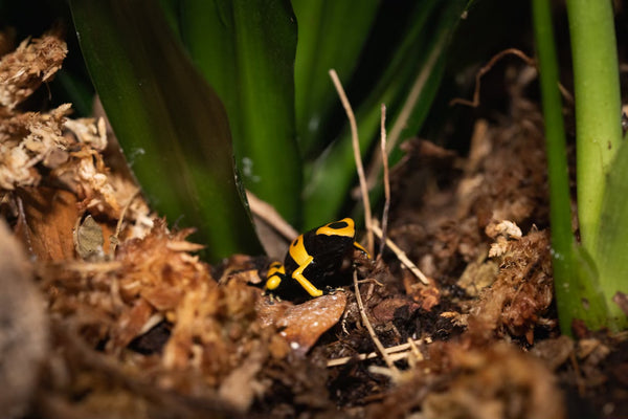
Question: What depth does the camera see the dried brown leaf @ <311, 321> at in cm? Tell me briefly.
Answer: Seen from the camera, the dried brown leaf @ <311, 321> lies at a depth of 19.3 cm.

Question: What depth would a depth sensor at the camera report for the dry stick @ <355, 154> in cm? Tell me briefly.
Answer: From the viewpoint of this photo, the dry stick @ <355, 154> is 22.5 cm away.

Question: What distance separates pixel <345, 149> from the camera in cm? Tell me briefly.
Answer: The camera is separated from pixel <345, 149> by 23.2 cm.

